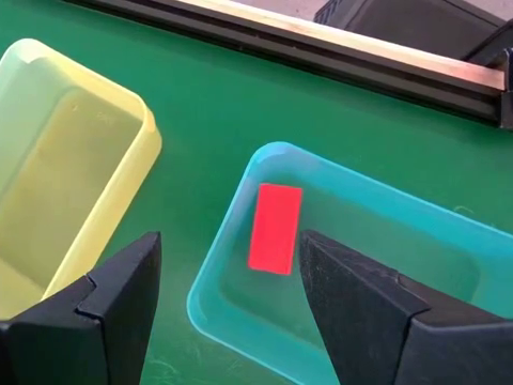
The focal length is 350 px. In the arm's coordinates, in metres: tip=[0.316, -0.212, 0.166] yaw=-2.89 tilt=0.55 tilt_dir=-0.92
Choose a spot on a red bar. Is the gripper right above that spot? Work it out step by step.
Red bar: pixel (275, 227)
Going straight down, the gripper lands at: (266, 240)
Offset right in the image ≈ 0.005 m
Offset up in the image ≈ 0.009 m
Image right, in the arm's axes = (cos(yaw), sin(yaw)) = (cos(-2.89), sin(-2.89)) = (-0.969, -0.249)
Image up, in the arm's axes = (-sin(yaw), cos(yaw)) = (0.249, -0.969)
Move = offset right · image right + offset up · image up = 0.005 · (-0.969, -0.249) + 0.009 · (0.249, -0.969) = (-0.003, -0.010) m
Target = tip + move = (0.316, -0.212) + (-0.003, -0.010) = (0.313, -0.222) m
Distance to move = √((-0.003)² + (-0.010)²) = 0.010 m
Lined up (within 0.02 m)? 0.010 < 0.02, so yes
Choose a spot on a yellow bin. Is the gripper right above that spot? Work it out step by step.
Yellow bin: pixel (26, 203)
Going straight down, the gripper lands at: (266, 240)
Offset right in the image ≈ -0.226 m
Offset up in the image ≈ 0.031 m
Image right, in the arm's axes = (cos(yaw), sin(yaw)) = (cos(-2.89), sin(-2.89)) = (-0.969, -0.249)
Image up, in the arm's axes = (-sin(yaw), cos(yaw)) = (0.249, -0.969)
Move = offset right · image right + offset up · image up = -0.226 · (-0.969, -0.249) + 0.031 · (0.249, -0.969) = (0.227, 0.026) m
Target = tip + move = (0.316, -0.212) + (0.227, 0.026) = (0.543, -0.186) m
Distance to move = √(0.227² + 0.026²) = 0.228 m
Lined up (within 0.02 m)? 0.228 ≥ 0.02, so no
